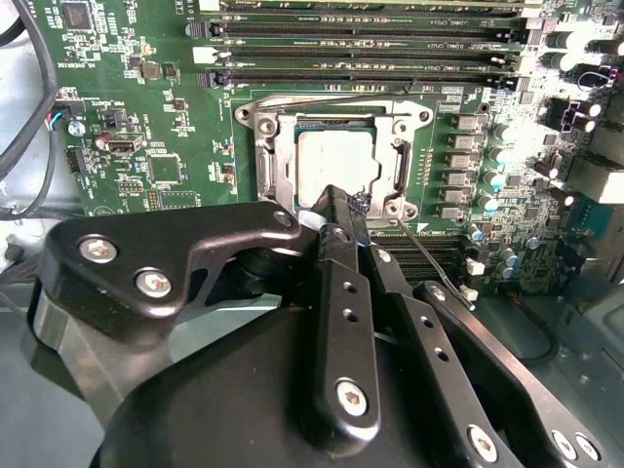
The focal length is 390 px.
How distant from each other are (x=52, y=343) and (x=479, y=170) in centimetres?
21.3

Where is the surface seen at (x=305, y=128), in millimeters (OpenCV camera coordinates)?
(-3, -53, 198)

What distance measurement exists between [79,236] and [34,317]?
1.9 cm

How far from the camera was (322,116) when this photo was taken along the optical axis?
197 mm

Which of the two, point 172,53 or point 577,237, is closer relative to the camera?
point 172,53

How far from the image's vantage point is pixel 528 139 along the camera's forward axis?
211 millimetres

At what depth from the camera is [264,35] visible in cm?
17.8

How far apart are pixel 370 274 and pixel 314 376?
0.054 m

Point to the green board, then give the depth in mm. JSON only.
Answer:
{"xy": [147, 117], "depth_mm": 198}

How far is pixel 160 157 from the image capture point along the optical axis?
20.8 centimetres

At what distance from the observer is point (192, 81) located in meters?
0.191

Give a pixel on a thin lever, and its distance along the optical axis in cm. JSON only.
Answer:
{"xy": [427, 253], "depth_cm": 23.5}

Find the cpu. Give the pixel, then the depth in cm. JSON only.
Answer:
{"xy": [333, 164], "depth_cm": 20.5}

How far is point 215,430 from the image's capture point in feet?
0.187

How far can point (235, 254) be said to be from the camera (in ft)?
0.353

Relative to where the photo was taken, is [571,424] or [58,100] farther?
[58,100]

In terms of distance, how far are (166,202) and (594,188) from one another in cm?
23.4

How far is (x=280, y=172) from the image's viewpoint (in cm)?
20.6

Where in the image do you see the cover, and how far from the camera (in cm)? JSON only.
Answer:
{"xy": [275, 161], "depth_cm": 20.4}

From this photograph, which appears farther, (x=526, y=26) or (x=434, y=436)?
(x=526, y=26)

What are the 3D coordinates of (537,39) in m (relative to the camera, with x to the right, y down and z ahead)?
(0.107, -0.090, 0.179)
